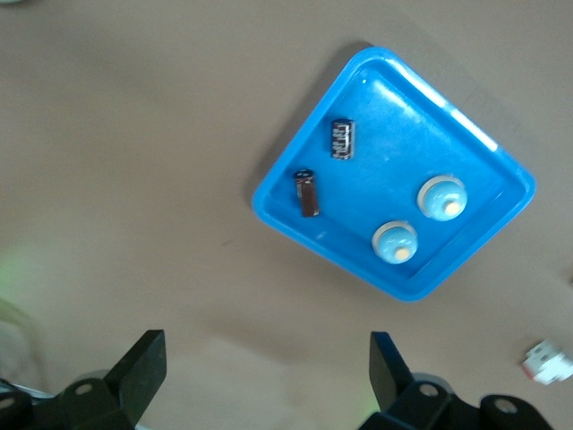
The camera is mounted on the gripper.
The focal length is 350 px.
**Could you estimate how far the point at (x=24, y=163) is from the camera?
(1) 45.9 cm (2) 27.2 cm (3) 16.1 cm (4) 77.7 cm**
(1) 45.9 cm

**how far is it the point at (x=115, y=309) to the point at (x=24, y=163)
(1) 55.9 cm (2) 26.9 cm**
(2) 26.9 cm

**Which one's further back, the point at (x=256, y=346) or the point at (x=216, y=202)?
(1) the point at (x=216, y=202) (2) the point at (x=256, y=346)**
(2) the point at (x=256, y=346)

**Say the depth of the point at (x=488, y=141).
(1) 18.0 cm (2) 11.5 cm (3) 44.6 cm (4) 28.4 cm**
(3) 44.6 cm

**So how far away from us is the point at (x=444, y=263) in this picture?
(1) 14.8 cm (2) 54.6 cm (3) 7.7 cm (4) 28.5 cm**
(2) 54.6 cm

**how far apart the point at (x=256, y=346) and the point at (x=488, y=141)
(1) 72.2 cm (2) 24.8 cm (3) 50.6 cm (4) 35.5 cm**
(3) 50.6 cm

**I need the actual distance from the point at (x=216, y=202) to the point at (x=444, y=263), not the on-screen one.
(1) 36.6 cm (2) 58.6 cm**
(1) 36.6 cm

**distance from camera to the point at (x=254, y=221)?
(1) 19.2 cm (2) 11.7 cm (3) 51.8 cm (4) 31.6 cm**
(3) 51.8 cm

